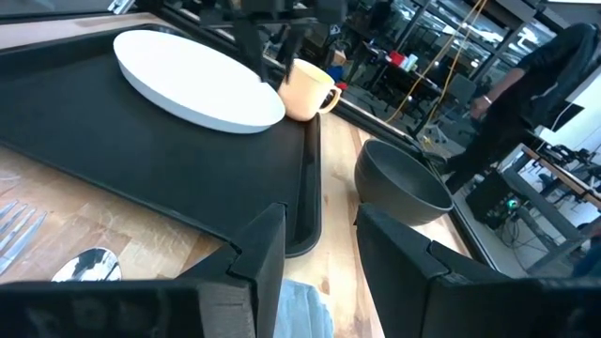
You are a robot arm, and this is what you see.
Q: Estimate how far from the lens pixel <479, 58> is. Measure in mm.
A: 3974
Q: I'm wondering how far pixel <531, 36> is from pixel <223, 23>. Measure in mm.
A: 5012
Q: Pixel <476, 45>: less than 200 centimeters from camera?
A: no
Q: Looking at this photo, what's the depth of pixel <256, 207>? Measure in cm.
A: 33.5
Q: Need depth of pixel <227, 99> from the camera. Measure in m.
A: 0.500
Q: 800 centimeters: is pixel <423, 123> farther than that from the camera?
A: no
